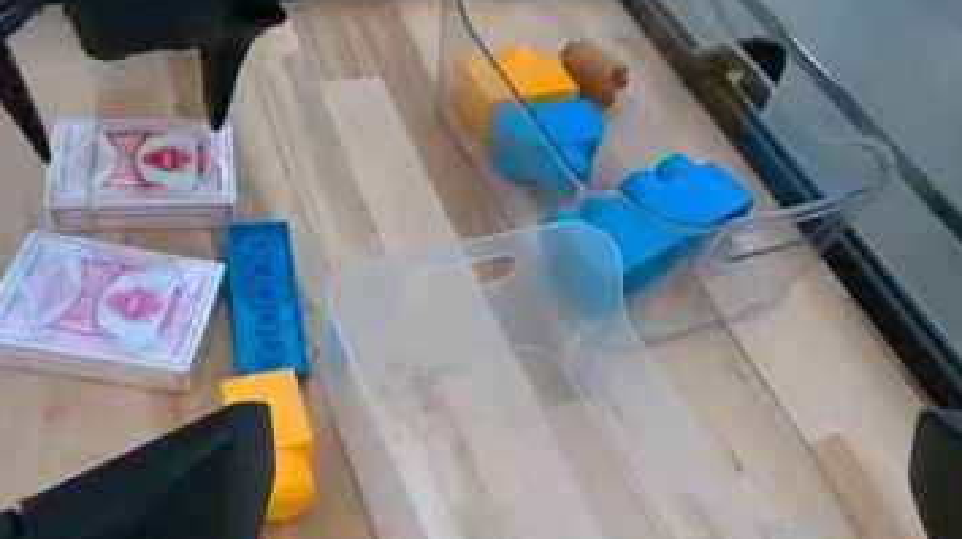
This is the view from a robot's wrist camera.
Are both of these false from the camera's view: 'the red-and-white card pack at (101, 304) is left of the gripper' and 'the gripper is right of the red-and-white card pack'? No.
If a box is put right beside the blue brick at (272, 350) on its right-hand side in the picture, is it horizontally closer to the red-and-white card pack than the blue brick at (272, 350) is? No.
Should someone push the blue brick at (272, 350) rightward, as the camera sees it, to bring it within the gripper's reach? Yes.
